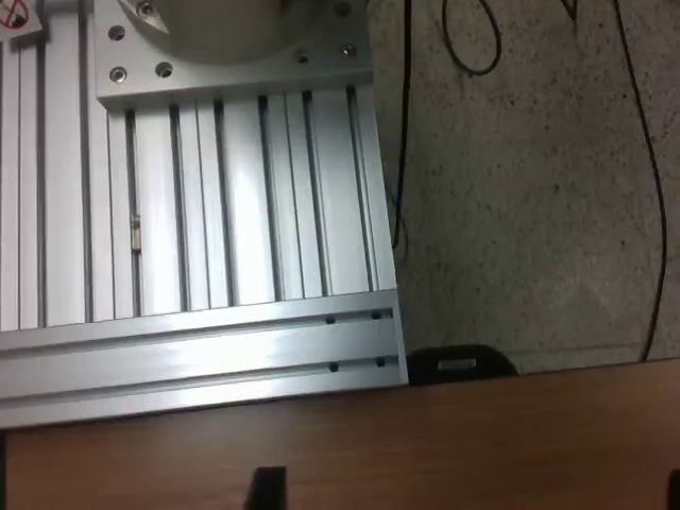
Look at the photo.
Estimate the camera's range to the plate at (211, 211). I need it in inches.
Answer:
16.6 inches
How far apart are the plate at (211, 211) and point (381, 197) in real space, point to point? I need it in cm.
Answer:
11.1 centimeters
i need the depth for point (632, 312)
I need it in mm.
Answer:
1198 millimeters
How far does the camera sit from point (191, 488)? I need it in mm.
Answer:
450 millimeters
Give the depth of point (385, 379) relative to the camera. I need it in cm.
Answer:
39.3 centimeters
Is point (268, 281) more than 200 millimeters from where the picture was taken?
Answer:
yes
